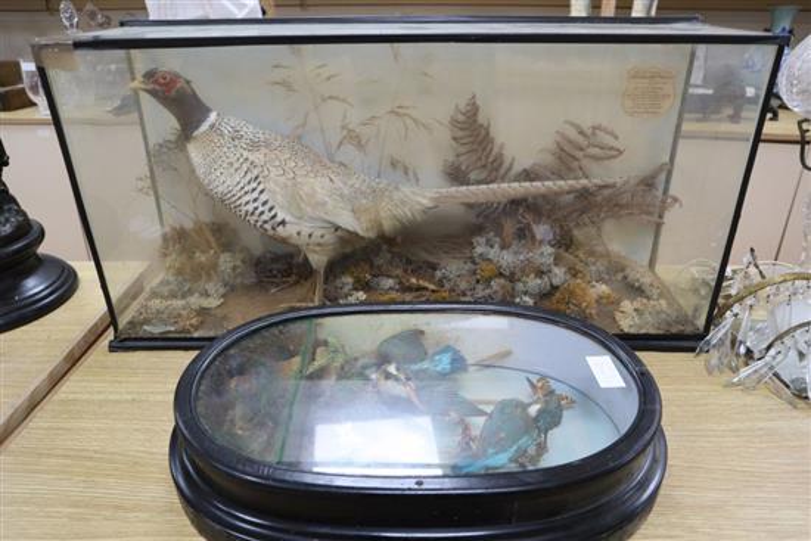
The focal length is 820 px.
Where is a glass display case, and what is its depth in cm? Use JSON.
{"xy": [412, 165], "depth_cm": 120.5}
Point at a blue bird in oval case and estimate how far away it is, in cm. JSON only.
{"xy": [502, 438], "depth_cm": 94.6}
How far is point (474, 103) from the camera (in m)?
1.16
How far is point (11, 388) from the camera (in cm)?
108.5
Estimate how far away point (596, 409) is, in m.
0.99
